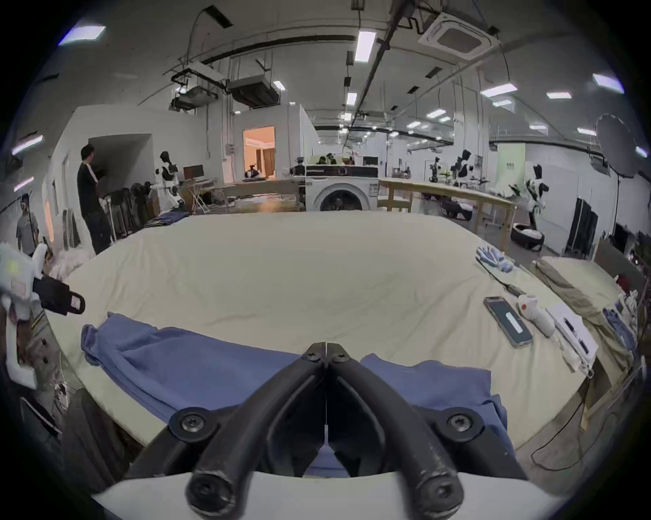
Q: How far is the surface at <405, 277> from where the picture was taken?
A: 17.2 in
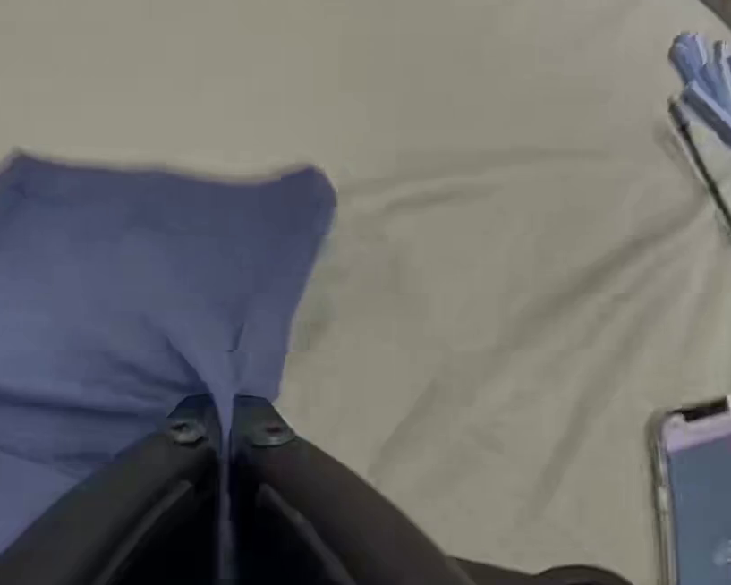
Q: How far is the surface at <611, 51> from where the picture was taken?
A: 15.1 in
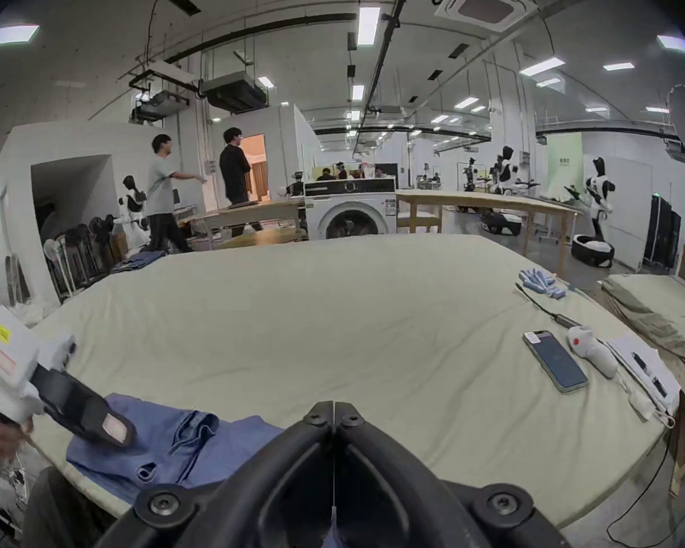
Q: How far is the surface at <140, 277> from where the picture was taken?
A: 32.0 in
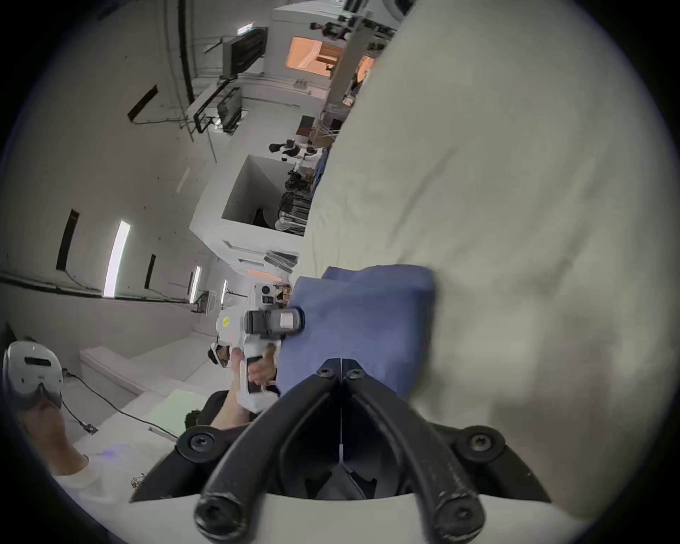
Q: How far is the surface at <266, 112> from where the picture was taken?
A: 177.2 in
